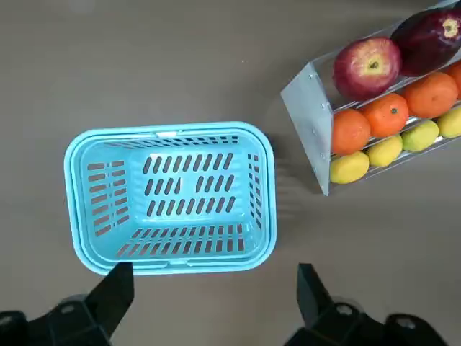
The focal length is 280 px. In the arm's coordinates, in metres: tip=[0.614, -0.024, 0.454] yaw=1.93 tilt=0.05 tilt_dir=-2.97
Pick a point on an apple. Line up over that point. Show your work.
Apple: at (367, 66)
Going straight down, the gripper lands at: (229, 183)
Gap right in the picture ≈ 0.172 m
Gap up in the picture ≈ 0.168 m
Picture right, in the arm's axes = (cos(yaw), sin(yaw)) = (cos(1.93), sin(1.93)) = (-0.352, 0.936)
Picture up, in the arm's axes = (-sin(yaw), cos(yaw)) = (-0.936, -0.352)
Move = gap right · picture right + gap up · picture up = 0.172 · (-0.352, 0.936) + 0.168 · (-0.936, -0.352) = (-0.218, 0.102) m
Goal = tip + move = (0.614, -0.024) + (-0.218, 0.102) = (0.396, 0.078) m
Distance to move = √((-0.218)² + 0.102²) = 0.241 m
Lined up before moving (within 0.02 m)? 0.241 ≥ 0.02, so no
